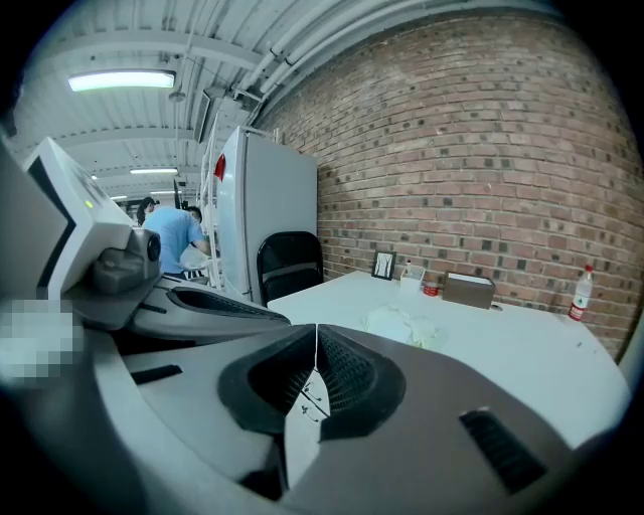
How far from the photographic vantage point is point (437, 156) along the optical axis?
527mm

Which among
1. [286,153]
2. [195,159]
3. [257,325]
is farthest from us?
[195,159]

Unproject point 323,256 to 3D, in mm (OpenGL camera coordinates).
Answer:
(27, -30, -1130)

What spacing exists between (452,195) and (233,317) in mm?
824

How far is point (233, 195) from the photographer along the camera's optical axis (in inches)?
25.26

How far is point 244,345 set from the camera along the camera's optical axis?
0.214ft

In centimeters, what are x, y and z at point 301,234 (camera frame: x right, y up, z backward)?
(-10.9, 10.7, -88.5)

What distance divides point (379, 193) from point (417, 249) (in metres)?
0.356

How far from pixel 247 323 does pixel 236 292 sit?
0.858 metres

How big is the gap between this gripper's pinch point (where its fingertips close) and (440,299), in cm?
65.7

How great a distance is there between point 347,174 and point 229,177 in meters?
0.682

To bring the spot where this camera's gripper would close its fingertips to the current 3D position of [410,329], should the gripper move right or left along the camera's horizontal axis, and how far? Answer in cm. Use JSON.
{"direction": "right", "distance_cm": 20.4}

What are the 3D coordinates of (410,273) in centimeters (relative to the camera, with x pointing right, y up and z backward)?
(42.8, -9.6, -65.7)

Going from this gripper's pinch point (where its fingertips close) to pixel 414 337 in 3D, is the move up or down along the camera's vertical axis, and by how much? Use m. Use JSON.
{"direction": "down", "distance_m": 0.129}

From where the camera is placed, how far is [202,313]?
0.067 metres

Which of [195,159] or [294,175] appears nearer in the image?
[294,175]

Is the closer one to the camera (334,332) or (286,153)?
(334,332)

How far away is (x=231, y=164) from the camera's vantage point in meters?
0.635

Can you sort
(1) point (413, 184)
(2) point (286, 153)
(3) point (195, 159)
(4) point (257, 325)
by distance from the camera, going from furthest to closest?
(3) point (195, 159), (2) point (286, 153), (1) point (413, 184), (4) point (257, 325)

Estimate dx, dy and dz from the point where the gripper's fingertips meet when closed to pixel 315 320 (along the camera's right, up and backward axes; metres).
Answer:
(-0.007, -0.156, -0.340)

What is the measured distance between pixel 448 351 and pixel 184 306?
0.479m

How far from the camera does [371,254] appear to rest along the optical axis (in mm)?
852

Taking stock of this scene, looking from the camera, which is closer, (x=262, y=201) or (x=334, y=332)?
(x=334, y=332)

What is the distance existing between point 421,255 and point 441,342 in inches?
18.02

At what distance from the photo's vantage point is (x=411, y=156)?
612 millimetres

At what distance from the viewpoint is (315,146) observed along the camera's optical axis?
1.038m

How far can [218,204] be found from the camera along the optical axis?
0.883 metres
